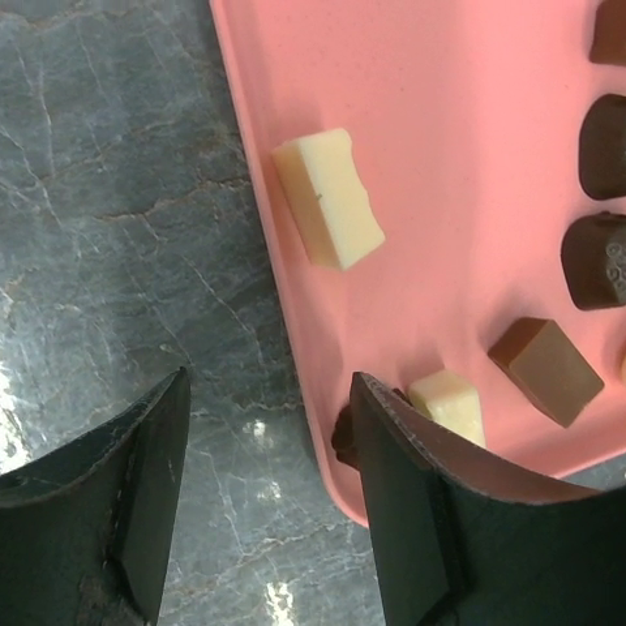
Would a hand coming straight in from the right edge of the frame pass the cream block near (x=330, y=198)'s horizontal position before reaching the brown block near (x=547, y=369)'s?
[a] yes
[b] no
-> [b]
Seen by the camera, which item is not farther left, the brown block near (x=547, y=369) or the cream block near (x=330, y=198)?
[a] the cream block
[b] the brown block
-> [b]
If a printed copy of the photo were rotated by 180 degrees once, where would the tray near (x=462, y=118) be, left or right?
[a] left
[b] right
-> [a]
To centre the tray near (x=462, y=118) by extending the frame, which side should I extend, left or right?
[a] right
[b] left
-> [a]
